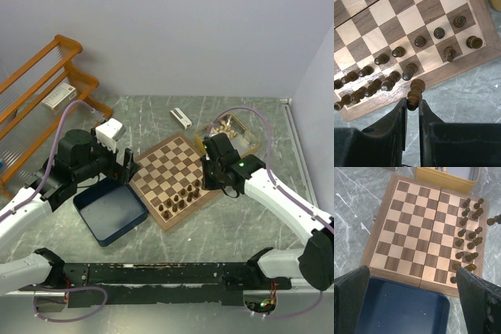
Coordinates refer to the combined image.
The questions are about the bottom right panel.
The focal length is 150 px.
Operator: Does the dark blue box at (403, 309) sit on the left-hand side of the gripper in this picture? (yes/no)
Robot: yes
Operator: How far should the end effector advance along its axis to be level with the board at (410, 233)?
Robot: 0.191 m
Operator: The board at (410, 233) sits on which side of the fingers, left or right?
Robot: left
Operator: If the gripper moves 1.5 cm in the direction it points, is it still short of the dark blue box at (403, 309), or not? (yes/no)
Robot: yes
